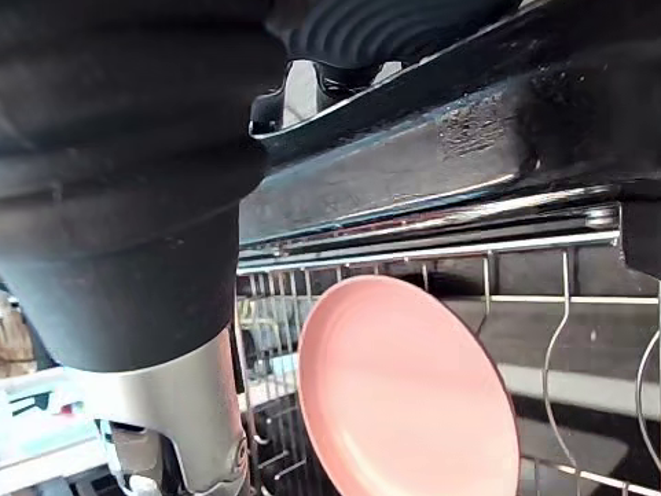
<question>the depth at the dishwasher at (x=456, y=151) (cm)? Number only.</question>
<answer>7.8</answer>
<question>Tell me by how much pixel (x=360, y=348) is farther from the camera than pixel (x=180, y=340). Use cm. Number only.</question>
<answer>27.8</answer>
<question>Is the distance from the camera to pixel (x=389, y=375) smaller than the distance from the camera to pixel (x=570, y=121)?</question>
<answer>No.</answer>
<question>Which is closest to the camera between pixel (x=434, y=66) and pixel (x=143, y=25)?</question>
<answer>pixel (x=143, y=25)</answer>
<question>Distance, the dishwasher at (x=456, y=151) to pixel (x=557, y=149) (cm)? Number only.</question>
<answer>1.6</answer>
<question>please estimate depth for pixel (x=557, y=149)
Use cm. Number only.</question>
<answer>6.8</answer>
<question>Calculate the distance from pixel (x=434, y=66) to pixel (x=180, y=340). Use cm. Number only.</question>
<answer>6.6</answer>
